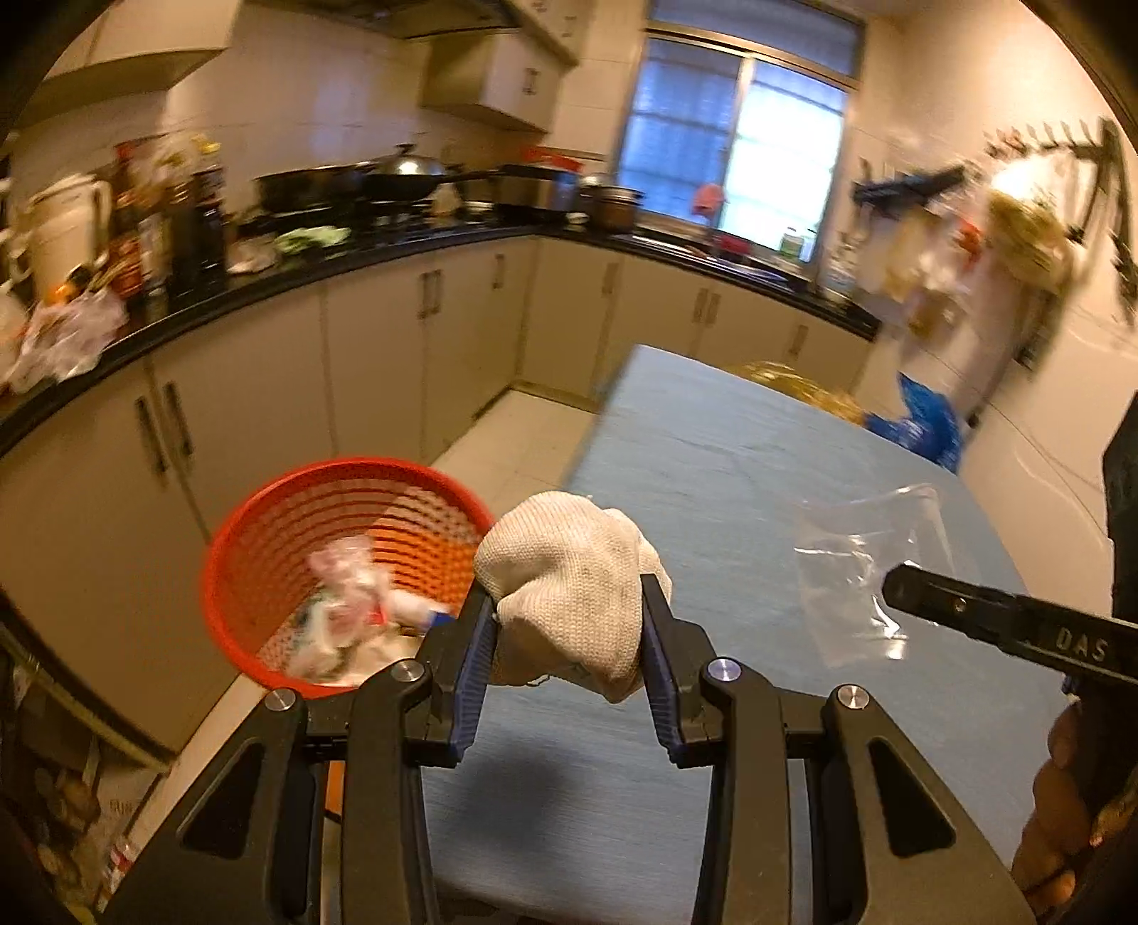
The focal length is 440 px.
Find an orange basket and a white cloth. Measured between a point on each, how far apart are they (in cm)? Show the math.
Orange basket: at (424, 525), depth: about 33.9 cm
White cloth: at (562, 563), depth: about 10.1 cm
Gap in the image plane: about 11.5 cm
Depth gap = 33.9 - 10.1 = 23.8 cm
Distance = sqrt(gap in the image plane^2 + depth gap^2) = sqrt(11.5^2 + 23.8^2) = 26.4 cm
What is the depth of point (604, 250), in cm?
155.4
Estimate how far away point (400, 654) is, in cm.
29.0
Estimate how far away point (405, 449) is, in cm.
124.7
